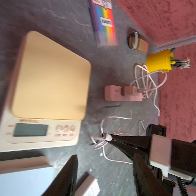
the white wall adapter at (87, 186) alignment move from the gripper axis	left 0.042 metres and down 0.204 metres
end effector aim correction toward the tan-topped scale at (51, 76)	left 0.091 metres and up 0.033 metres
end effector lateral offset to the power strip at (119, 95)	right 0.046 metres
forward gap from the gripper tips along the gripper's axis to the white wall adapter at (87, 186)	0.079 metres
